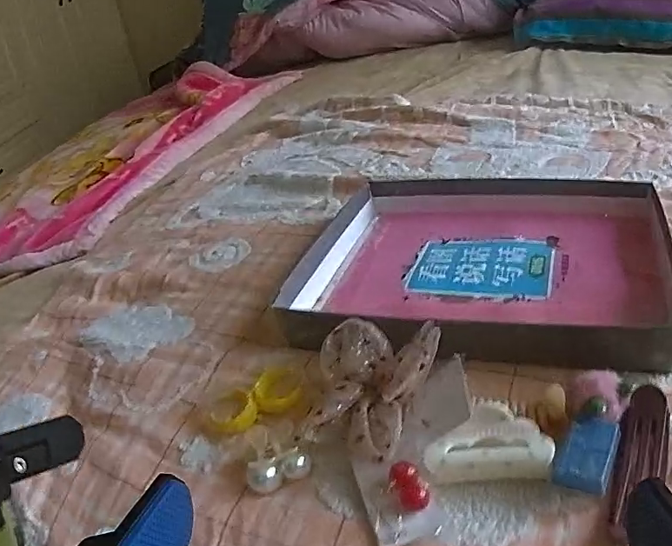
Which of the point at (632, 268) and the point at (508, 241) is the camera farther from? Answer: point at (508, 241)
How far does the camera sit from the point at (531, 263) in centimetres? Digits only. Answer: 43.7
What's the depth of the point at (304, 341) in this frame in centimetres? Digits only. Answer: 41.6
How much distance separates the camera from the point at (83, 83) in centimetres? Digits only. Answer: 255.8
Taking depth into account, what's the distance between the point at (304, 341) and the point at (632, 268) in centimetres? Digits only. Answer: 28.1
